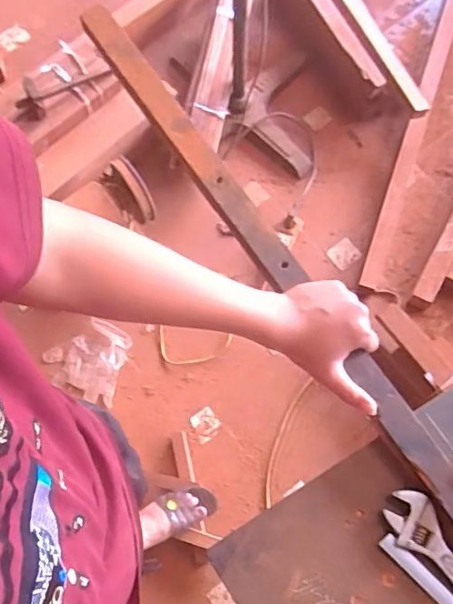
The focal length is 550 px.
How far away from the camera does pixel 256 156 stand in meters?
1.73

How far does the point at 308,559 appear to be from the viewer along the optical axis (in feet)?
1.65

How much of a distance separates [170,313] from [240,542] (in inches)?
9.38

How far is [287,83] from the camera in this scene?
186.4cm

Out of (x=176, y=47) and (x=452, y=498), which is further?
(x=176, y=47)

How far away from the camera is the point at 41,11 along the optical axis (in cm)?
200.7

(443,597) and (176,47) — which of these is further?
(176,47)

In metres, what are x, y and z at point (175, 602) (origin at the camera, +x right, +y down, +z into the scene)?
(-0.124, 0.738, 1.205)

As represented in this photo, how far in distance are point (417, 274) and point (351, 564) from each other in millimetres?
1209

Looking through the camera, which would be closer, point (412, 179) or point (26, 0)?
point (412, 179)

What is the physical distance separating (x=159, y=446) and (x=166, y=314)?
1.00 m

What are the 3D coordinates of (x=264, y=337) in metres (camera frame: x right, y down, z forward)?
(0.036, 0.042, 0.534)

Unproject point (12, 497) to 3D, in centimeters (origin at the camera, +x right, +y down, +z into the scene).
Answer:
(-10.5, 9.7, 25.1)

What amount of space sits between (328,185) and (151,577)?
1183 millimetres

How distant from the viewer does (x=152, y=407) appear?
1422 millimetres

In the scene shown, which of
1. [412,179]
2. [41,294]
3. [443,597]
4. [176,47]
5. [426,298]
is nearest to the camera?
[41,294]

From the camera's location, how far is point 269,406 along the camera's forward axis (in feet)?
4.63

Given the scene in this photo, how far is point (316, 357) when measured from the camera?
542 millimetres

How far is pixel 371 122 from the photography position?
5.757ft

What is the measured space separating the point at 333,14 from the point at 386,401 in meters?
1.60

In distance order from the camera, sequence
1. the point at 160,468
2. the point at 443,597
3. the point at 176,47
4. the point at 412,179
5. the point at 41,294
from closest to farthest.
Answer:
1. the point at 41,294
2. the point at 443,597
3. the point at 160,468
4. the point at 412,179
5. the point at 176,47

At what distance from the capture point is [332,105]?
1820mm

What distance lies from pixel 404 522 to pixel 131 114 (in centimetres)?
136.7
